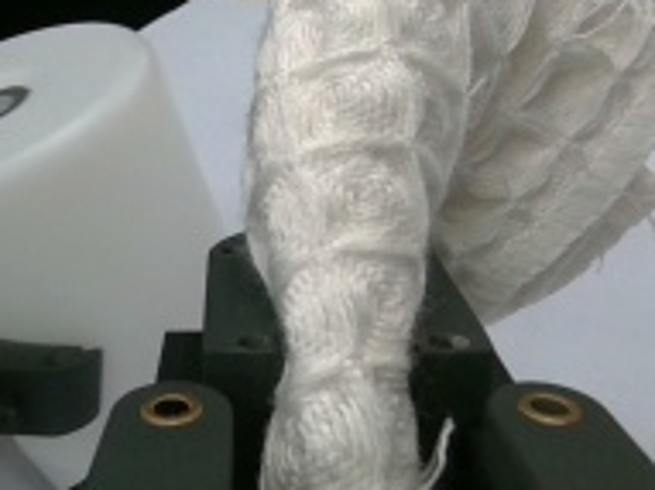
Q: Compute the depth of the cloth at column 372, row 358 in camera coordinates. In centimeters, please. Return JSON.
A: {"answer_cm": 7.6}
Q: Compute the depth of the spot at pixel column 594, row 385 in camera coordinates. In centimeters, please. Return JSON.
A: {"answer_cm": 22.1}
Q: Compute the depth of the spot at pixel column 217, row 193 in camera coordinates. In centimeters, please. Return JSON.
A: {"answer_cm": 36.1}
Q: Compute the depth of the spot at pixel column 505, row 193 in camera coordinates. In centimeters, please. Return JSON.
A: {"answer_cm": 11.0}
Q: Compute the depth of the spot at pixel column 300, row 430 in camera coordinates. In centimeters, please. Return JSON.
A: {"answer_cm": 7.3}
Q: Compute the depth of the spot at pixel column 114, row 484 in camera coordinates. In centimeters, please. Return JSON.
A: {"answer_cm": 5.9}
